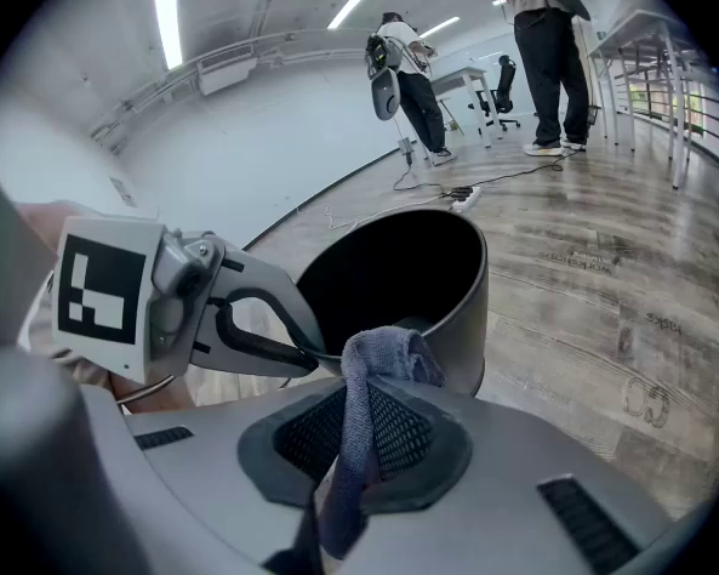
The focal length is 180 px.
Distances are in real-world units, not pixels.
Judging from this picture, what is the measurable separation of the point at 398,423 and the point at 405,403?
0.042 feet

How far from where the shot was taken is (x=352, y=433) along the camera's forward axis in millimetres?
90

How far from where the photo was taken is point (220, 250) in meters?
0.106

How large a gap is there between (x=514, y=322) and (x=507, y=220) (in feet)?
1.317

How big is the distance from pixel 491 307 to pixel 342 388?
14.72 inches

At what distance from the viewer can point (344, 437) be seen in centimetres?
8.9

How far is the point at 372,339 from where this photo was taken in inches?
4.40

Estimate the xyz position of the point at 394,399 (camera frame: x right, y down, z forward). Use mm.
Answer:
(16, 52, 76)

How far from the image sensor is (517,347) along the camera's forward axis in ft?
0.839

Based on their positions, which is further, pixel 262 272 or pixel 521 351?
pixel 521 351

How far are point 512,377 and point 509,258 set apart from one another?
0.305m

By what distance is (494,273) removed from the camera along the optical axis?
0.387 m

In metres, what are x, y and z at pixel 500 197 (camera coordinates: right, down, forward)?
(0.578, -0.371, 0.598)

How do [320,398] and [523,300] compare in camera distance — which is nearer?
[320,398]

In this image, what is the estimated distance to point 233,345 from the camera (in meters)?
0.120

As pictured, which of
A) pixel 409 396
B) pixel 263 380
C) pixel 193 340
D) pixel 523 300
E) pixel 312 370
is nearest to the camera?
pixel 409 396

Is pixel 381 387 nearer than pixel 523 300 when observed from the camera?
Yes

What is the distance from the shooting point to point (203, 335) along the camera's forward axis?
0.105 metres

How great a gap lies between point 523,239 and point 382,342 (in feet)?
1.836

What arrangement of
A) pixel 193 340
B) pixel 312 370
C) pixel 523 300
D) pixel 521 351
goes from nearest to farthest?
pixel 193 340
pixel 312 370
pixel 521 351
pixel 523 300

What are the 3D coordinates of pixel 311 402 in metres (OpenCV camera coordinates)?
(-0.021, 0.051, 0.072)

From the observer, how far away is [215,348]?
110mm

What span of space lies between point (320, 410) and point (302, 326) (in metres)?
0.079
